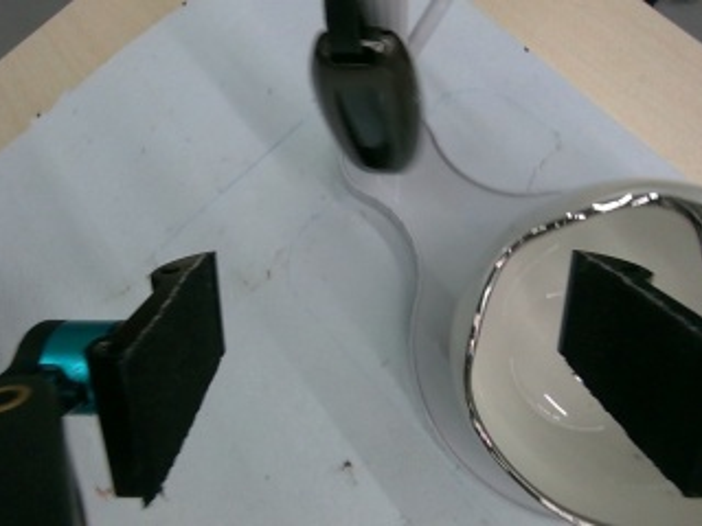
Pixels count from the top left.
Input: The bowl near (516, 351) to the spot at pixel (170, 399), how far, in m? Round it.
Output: 0.20 metres
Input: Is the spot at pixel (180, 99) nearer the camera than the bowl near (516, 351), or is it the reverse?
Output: The bowl near (516, 351)
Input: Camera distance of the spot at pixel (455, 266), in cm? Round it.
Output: 26 centimetres
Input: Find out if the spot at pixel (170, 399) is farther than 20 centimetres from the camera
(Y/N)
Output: N
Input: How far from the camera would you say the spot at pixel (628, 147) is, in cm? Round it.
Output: 27 centimetres
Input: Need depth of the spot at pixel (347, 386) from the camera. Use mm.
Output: 261 millimetres
